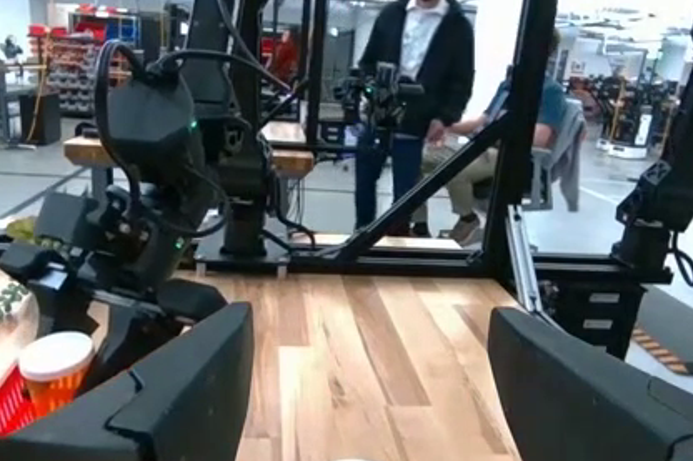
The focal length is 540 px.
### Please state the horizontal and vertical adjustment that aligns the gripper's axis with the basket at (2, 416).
21.8 cm left, then 16.5 cm down

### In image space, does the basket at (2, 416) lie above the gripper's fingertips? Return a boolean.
false

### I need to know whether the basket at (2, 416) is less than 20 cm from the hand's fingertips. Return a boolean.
false

